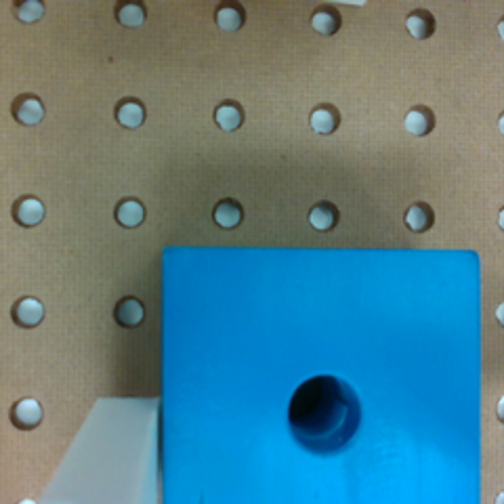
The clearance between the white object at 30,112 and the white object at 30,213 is 0.7 in.
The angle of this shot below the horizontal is 80°.
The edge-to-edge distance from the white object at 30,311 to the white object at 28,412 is 0.7 in.
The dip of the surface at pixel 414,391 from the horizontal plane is 8°.
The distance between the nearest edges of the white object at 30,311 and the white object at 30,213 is 0.7 in.
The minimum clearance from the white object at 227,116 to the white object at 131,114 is 0.7 in.
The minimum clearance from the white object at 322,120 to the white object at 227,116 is 0.7 in.
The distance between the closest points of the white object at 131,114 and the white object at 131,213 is 0.7 in.
